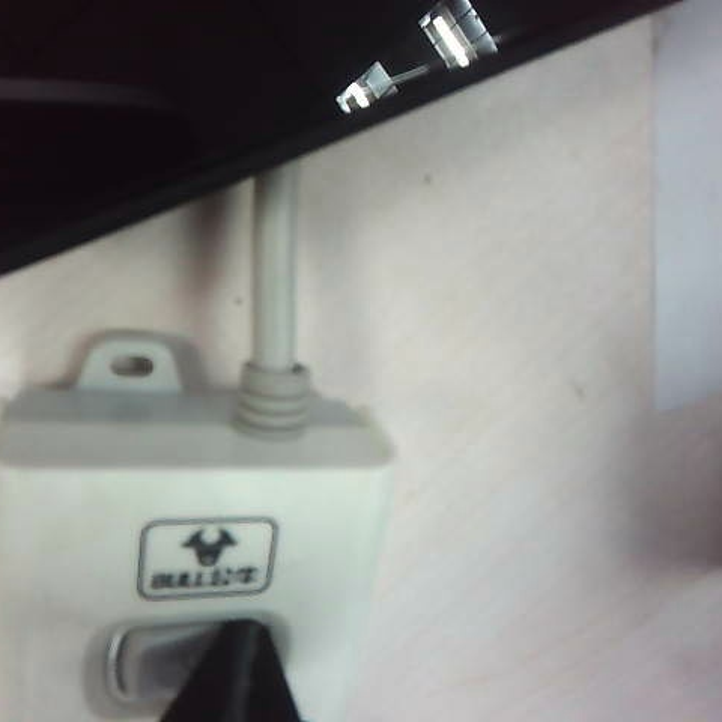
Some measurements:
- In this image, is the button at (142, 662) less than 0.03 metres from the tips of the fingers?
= Yes.
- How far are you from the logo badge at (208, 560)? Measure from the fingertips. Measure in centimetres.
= 1.2
